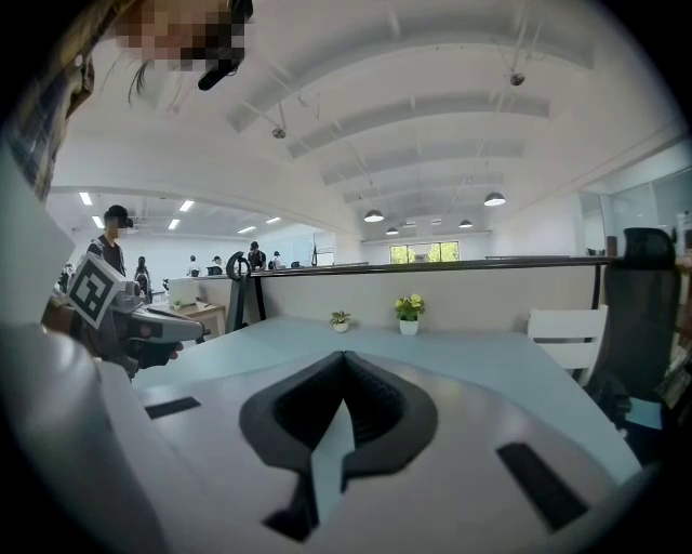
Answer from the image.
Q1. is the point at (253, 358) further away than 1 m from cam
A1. No.

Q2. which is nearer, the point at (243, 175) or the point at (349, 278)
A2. point at (349, 278)

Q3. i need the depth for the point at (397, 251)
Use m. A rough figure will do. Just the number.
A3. 5.6

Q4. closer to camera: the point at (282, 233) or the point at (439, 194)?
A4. point at (439, 194)

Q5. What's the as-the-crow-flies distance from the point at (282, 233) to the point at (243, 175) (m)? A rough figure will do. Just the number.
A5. 3.0

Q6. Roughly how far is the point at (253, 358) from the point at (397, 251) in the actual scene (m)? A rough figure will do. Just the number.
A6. 5.6

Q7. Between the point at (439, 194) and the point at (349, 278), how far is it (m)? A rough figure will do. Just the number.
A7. 5.5

